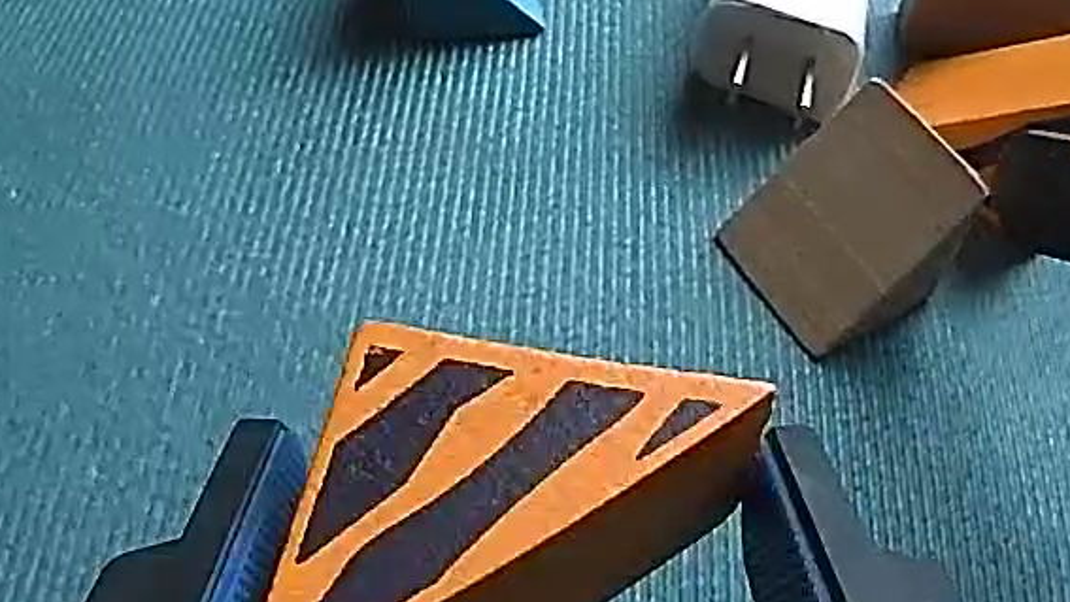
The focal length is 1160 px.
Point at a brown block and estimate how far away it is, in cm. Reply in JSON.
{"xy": [846, 242], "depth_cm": 18.1}
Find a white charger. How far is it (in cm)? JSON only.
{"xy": [782, 31], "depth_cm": 20.8}
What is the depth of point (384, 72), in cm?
21.7
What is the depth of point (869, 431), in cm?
17.1
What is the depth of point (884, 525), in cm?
15.9
